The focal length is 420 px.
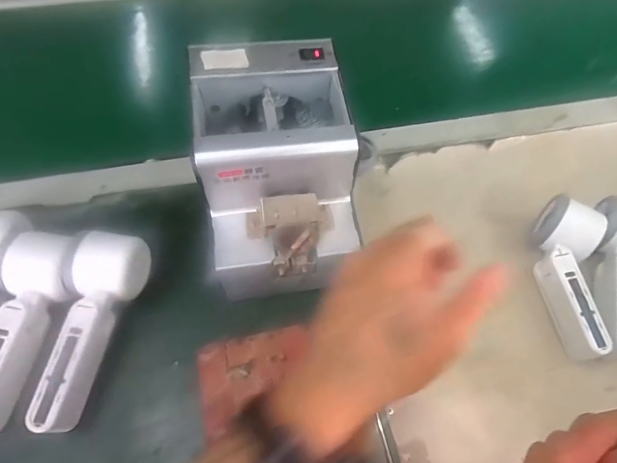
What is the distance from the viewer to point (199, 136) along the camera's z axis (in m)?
0.324

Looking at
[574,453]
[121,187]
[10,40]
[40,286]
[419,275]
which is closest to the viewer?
[574,453]

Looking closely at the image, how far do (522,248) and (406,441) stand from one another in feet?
0.759

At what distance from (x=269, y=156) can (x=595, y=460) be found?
26.1 cm

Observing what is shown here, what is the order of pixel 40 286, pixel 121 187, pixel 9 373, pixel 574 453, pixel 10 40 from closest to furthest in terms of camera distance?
pixel 574 453 → pixel 9 373 → pixel 40 286 → pixel 121 187 → pixel 10 40

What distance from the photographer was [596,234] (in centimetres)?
39.9

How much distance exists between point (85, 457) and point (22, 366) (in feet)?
0.297

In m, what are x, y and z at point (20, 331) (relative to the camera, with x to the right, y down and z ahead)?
(-0.231, 0.081, 0.349)

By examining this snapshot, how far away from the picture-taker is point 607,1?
1.354m

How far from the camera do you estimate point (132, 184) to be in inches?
18.48

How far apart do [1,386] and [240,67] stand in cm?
31.3

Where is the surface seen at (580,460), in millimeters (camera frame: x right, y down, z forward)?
(114, 96, 164)

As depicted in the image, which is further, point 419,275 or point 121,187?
point 121,187

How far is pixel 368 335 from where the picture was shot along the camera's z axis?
0.800ft

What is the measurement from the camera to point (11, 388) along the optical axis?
1.127 ft

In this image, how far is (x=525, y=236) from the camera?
1.429 feet

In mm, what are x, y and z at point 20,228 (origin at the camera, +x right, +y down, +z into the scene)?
(-254, -2, 389)

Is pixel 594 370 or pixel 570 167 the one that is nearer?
pixel 594 370

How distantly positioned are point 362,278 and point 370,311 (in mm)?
22

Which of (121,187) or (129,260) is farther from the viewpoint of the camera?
(121,187)

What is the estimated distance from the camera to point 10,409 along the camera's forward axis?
345mm

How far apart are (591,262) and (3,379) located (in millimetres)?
558

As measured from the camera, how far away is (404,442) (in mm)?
342
